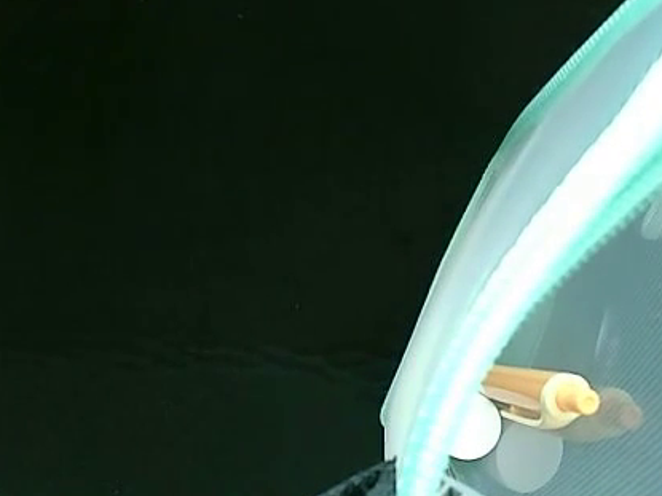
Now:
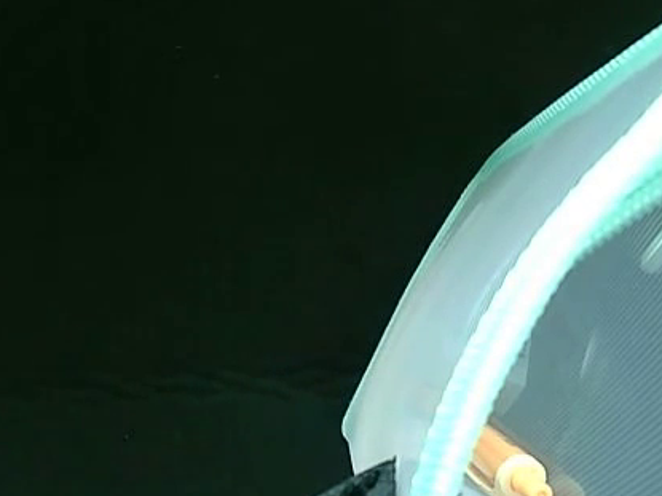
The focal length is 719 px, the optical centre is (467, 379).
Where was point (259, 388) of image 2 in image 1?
[300, 366]
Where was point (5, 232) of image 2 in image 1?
[68, 208]
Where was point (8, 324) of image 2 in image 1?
[65, 295]
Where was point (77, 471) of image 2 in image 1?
[121, 436]
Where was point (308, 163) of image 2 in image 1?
[359, 158]
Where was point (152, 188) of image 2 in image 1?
[210, 175]
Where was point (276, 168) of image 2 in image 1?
[329, 161]
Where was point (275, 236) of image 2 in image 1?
[323, 225]
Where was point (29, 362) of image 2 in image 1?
[82, 332]
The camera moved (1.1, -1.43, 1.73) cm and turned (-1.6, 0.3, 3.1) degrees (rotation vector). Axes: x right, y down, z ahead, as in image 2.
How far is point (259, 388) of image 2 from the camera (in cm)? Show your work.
In image 1: (300, 366)
Lens distortion: small
With the camera's turn undone = (300, 366) rotated by (1.6, -0.3, -3.1) degrees = (295, 355)
Parallax in x = 295 - 259 = 36 px
Pixels from centre = 295 - 467 = -172 px
Depth = (focal length * move right - pixels from centre * move ahead) / parallax = (719 * 1.1 - (-172) * 1.73) / 36 = (790.9 - (-297.56)) / 36 = 1088.46 / 36 = 30.2 cm
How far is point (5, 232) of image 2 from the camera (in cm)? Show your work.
In image 1: (68, 208)
Lens distortion: small
With the camera's turn undone = (68, 208) rotated by (1.6, -0.3, -3.1) degrees = (51, 208)
Parallax in x = 51 - 5 = 46 px
Pixels from centre = 51 - 467 = -416 px
Depth = (focal length * move right - pixels from centre * move ahead) / parallax = (719 * 1.1 - (-416) * 1.73) / 46 = (790.9 - (-719.68)) / 46 = 1510.58 / 46 = 32.8 cm
